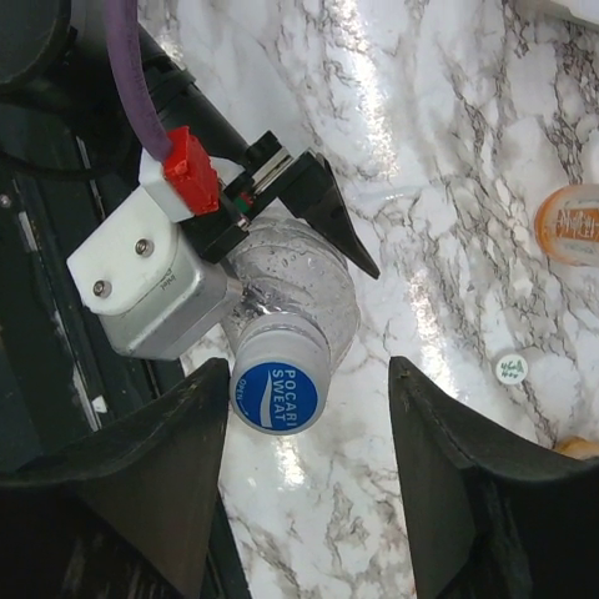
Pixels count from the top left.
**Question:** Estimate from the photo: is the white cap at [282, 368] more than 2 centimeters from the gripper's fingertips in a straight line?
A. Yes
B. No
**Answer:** B.

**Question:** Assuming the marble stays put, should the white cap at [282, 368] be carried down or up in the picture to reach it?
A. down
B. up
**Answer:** B.

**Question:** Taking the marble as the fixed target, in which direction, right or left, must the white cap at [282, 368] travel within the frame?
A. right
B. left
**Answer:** A.

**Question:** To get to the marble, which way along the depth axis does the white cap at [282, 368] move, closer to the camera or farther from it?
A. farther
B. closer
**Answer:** A.

